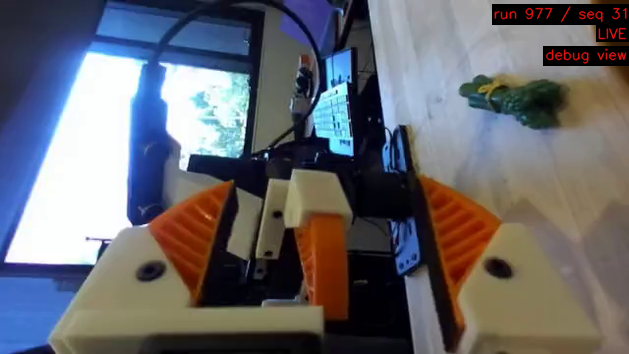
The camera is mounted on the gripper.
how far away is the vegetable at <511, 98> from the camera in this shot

Roughly 25.7 cm.

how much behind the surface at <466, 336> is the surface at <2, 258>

Roughly 175.9 cm.

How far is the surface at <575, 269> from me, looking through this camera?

Roughly 22.6 cm.

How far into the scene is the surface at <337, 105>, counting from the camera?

Roughly 84.7 cm.

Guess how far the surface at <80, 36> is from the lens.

Roughly 254.7 cm.

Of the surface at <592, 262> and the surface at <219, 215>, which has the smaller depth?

The surface at <219, 215>.

